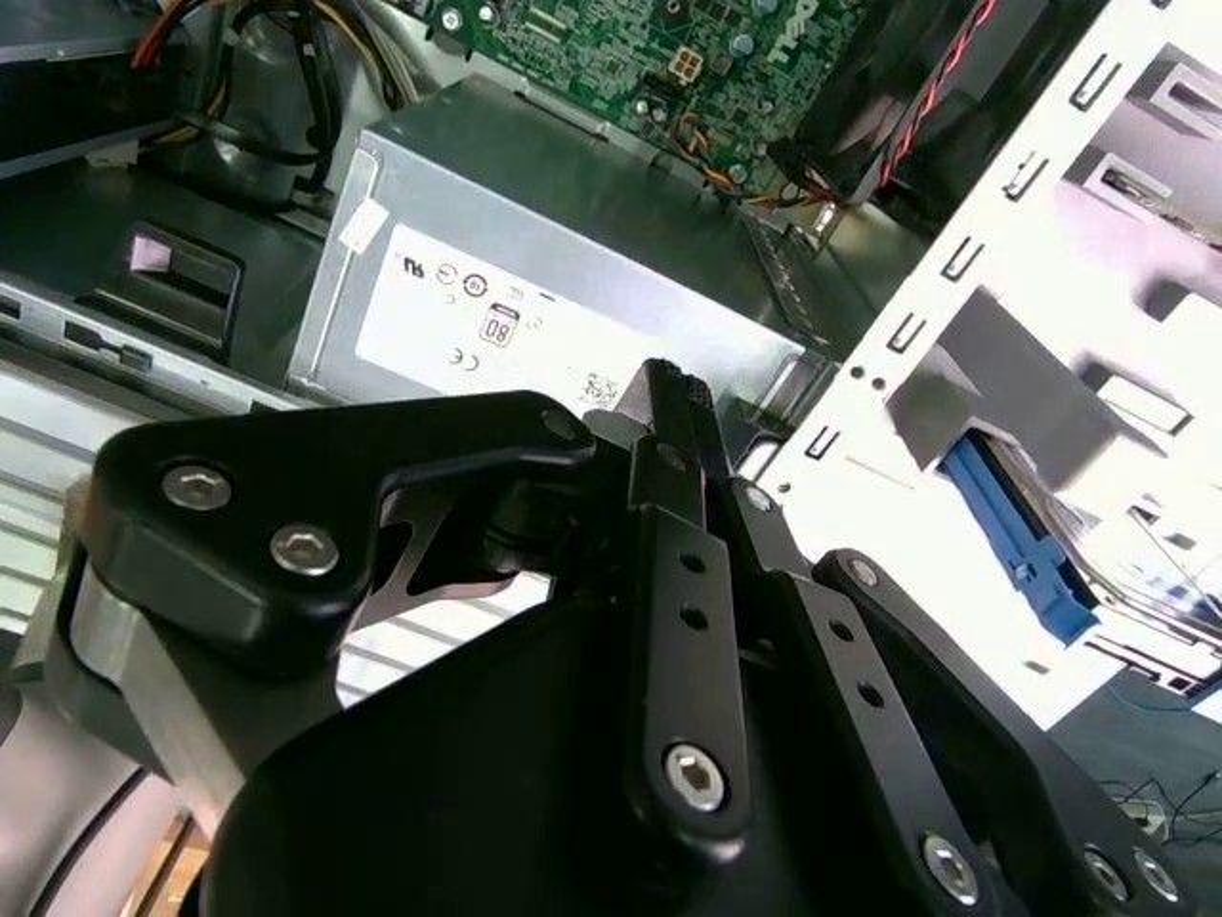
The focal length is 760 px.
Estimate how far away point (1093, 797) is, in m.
0.085
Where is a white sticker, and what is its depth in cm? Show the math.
Position in the image: (371, 214)
Opposite edges: (348, 246), (379, 203)
Size in pixels = √((379 − 348)² + (246 − 203)²) = 53 px
Physical size ≈ 1.5 cm
Depth = focal length × physical size ÷ size in pixels = 760 × 1.5 ÷ 53 = 21.5 cm
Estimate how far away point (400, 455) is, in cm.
9.3
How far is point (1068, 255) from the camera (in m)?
0.347
